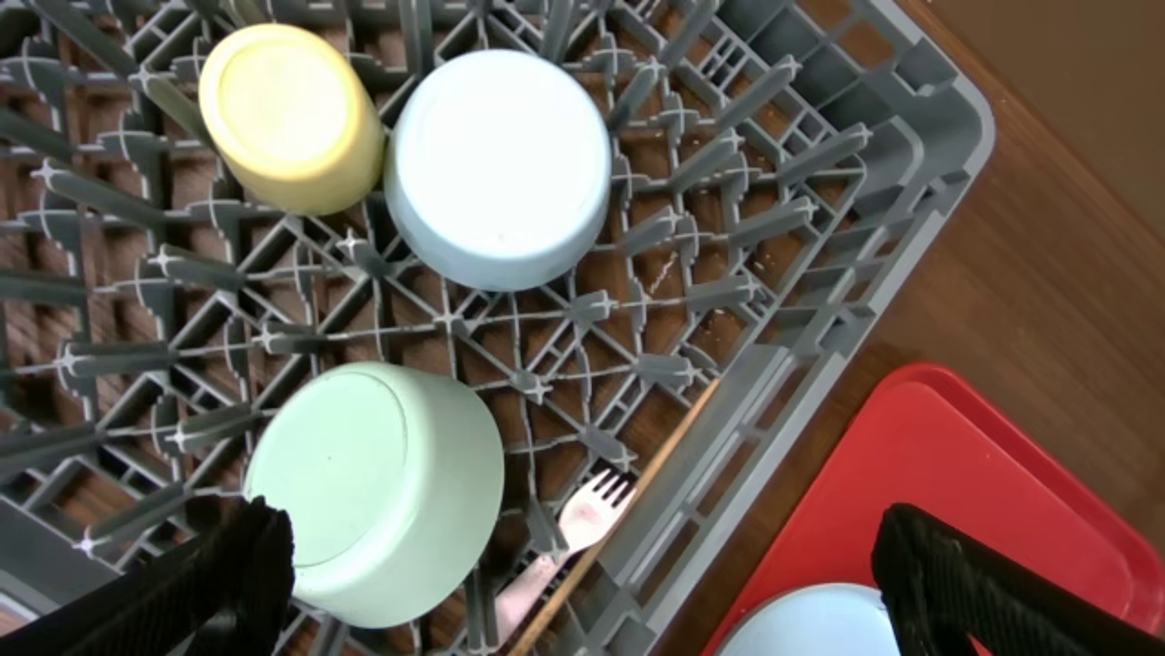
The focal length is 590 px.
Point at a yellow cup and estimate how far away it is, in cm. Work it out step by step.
Pixel: (288, 115)
Edge pixels: (220, 154), (360, 84)
Span in pixels = sqrt((360 - 220)**2 + (154 - 84)**2) = 157 px
True span ~ 5.8 cm
Depth = focal length * true span / span in pixels = 590 * 5.8 / 157 = 21.8 cm
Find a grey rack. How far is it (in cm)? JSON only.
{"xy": [798, 121], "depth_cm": 38.6}
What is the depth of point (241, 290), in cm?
31.9
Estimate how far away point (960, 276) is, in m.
0.426
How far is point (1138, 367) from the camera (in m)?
0.454
